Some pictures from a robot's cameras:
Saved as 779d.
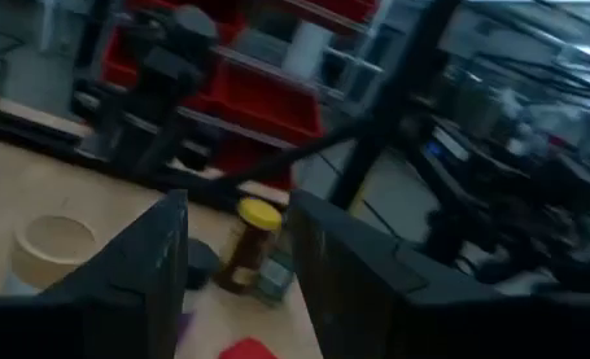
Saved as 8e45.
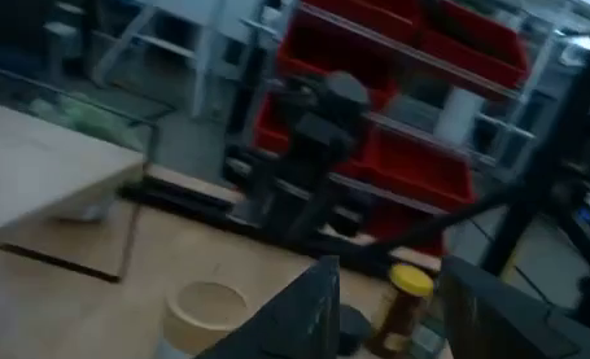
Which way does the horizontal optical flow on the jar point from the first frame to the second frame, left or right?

Right.

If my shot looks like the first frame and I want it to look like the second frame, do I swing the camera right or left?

Left.

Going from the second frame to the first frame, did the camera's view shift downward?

Yes.

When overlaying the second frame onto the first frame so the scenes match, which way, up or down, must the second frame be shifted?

Up.

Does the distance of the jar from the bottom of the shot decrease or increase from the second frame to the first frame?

Increase.

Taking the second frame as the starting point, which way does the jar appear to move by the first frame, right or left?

Left.

